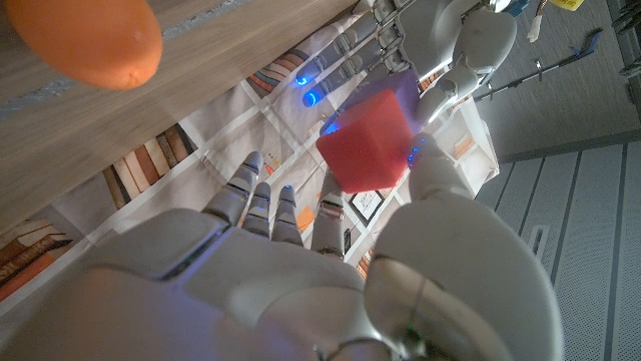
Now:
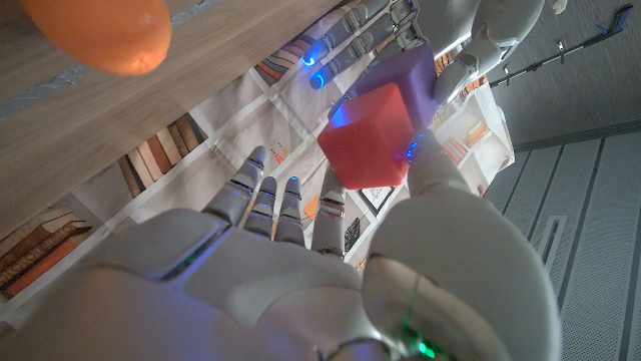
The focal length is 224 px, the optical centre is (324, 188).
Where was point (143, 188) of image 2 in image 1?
[129, 199]
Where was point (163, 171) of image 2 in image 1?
[150, 182]
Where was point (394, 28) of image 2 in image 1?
[381, 52]
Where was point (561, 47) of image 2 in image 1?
[539, 66]
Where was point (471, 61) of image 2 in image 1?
[450, 87]
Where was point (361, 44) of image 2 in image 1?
[351, 66]
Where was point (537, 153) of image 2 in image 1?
[520, 165]
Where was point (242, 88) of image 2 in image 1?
[234, 100]
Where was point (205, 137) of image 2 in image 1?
[195, 148]
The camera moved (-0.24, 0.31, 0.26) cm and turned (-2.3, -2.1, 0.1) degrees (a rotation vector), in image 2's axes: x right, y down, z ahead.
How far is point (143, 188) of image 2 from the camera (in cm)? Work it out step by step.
In image 1: (129, 199)
Lens distortion: small
With the camera's turn undone = (129, 199) rotated by (2.3, 2.1, -0.1) degrees = (143, 190)
Shift in y = 190 − 188 = 2 px, too small to triangulate
Depth by eye ≈ 44.3 cm
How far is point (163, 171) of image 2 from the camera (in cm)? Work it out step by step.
In image 1: (150, 182)
Lens distortion: small
With the camera's turn undone = (150, 182) rotated by (2.3, 2.1, -0.1) degrees = (162, 174)
Shift in y = 174 − 171 = 3 px, too small to triangulate
Depth by eye ≈ 46.2 cm
